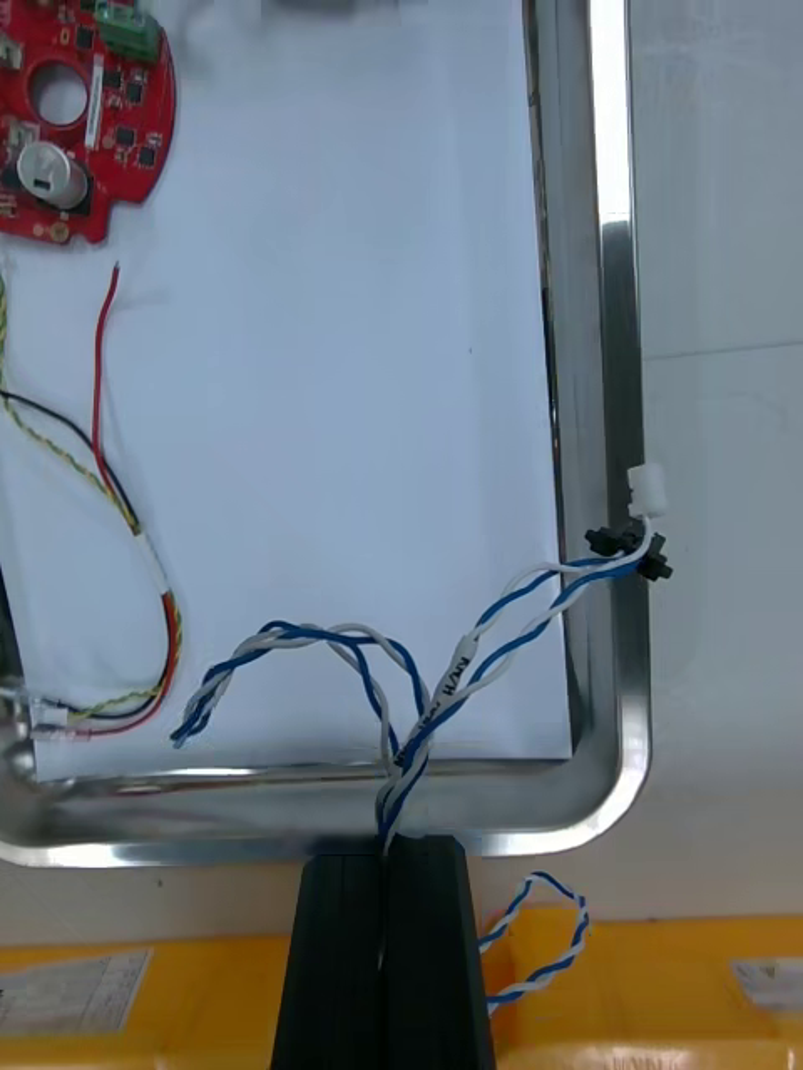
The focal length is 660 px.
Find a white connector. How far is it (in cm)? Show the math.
Pixel: (648, 489)
Edge pixels: (646, 463), (649, 517)
Apparent size = √((649 − 646)² + (517 − 463)²) = 54 px
Real size ≈ 1.6 cm
Depth = focal length × real size ÷ apparent size = 660 × 1.6 ÷ 54 = 19.6 cm
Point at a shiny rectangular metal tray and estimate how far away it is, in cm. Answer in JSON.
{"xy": [581, 97], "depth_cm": 18.7}
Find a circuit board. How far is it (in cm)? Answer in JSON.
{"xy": [124, 136], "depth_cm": 21.5}
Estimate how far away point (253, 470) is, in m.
0.237
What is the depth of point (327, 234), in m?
0.220
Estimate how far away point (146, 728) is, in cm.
26.0
